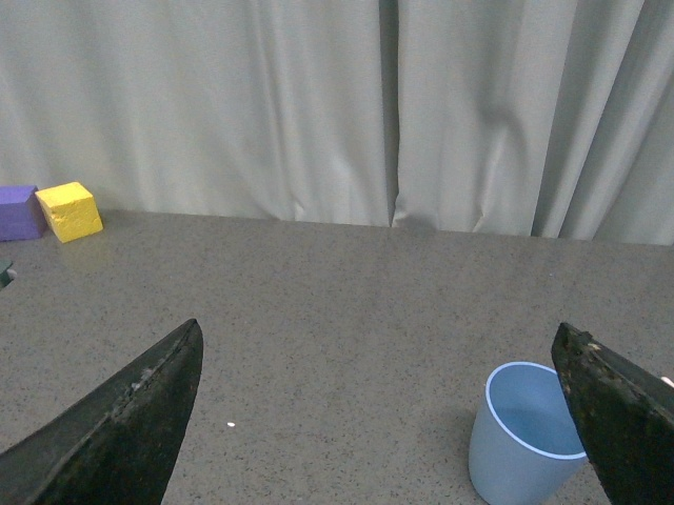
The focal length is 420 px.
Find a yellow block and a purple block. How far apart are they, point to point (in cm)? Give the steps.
Yellow block: pixel (70, 211), depth ≈ 59.5 cm
Purple block: pixel (18, 214), depth ≈ 58.6 cm
Offset across the image ≈ 6.7 cm
Depth offset = 59.5 - 58.6 = 0.9 cm
Total distance = √(offset across the image² + depth offset²) = √(6.7² + 0.9²) = 6.8 cm
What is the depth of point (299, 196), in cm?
67.1
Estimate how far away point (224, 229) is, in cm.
67.2
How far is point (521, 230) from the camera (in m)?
0.694
